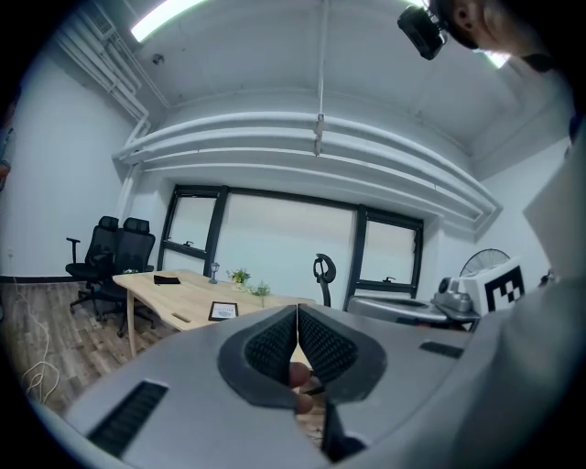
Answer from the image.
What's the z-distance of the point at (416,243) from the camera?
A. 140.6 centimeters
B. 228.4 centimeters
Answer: A
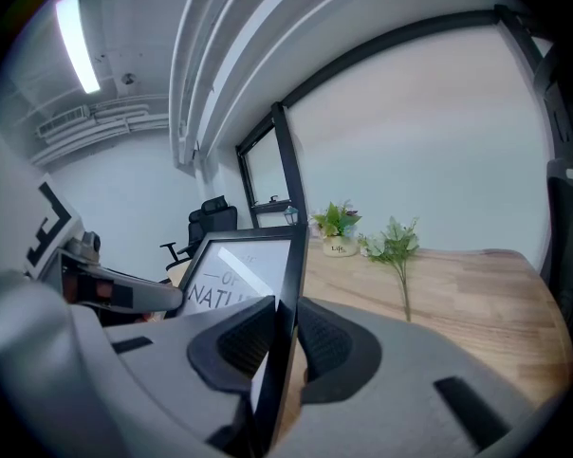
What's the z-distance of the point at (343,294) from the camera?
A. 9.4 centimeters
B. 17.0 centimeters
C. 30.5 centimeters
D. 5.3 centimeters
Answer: C
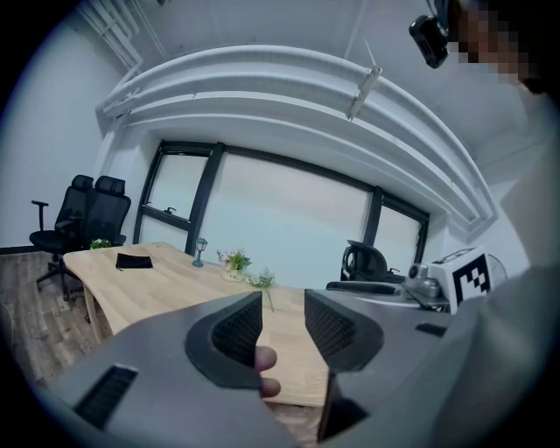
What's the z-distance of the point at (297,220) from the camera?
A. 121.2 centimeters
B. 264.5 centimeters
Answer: A
